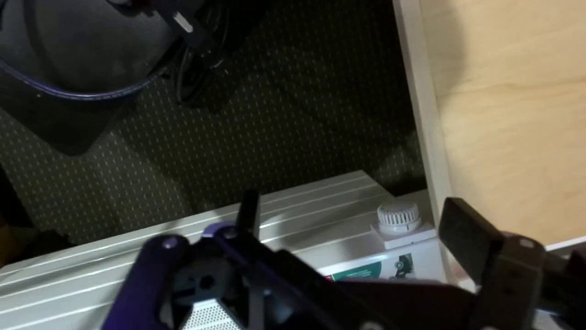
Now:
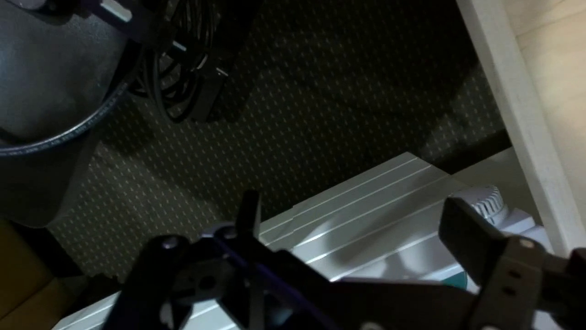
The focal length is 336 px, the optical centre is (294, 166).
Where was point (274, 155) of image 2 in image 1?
[245, 151]
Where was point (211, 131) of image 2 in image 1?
[192, 117]
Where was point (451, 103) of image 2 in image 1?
[406, 138]
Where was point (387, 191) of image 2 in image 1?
[338, 199]
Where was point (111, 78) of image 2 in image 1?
[156, 61]
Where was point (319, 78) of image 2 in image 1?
[300, 91]
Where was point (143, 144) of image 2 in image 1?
[125, 115]
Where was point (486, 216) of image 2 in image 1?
[404, 225]
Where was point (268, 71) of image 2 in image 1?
[256, 75]
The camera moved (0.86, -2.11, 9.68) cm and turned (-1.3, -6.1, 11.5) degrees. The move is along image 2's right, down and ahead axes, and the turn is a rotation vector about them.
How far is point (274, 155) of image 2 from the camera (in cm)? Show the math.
Match in image 1: (245, 151)
Lens distortion: small
With the camera's turn undone = (245, 151) rotated by (1.3, 6.1, -11.5) degrees = (278, 150)
Disparity in y = 150 - 155 = -5 px, too small to triangulate
Depth by eye ~ 101.7 cm
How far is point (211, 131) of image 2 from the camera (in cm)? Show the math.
Match in image 1: (192, 117)
Lens distortion: small
With the camera's turn undone = (192, 117) rotated by (1.3, 6.1, -11.5) degrees = (221, 128)
Disparity in x = 221 - 211 = 10 px
Pixels from centre = 221 - 294 = -73 px
Depth = (focal length * move right - pixels from centre * move ahead) / disparity = (336 * 0.86 - (-73) * 9.68) / 10 = (288.96 - (-706.64)) / 10 = 995.6 / 10 = 99.6 cm
